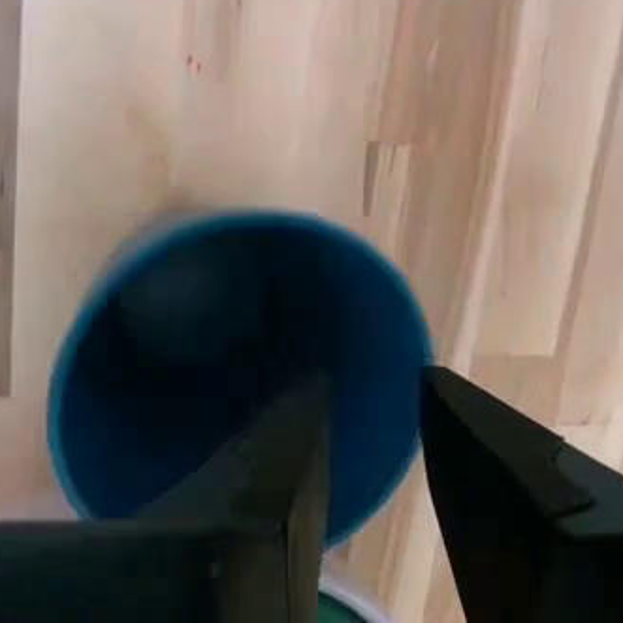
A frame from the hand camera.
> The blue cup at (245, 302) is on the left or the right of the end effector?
Left.
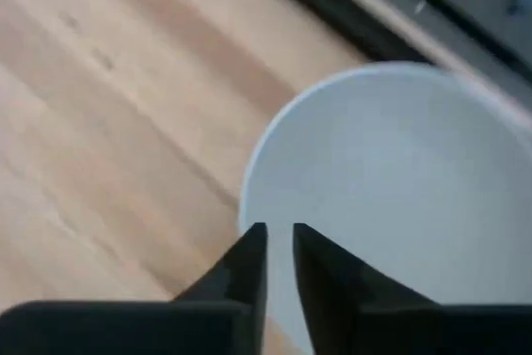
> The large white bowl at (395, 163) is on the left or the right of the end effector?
Right.
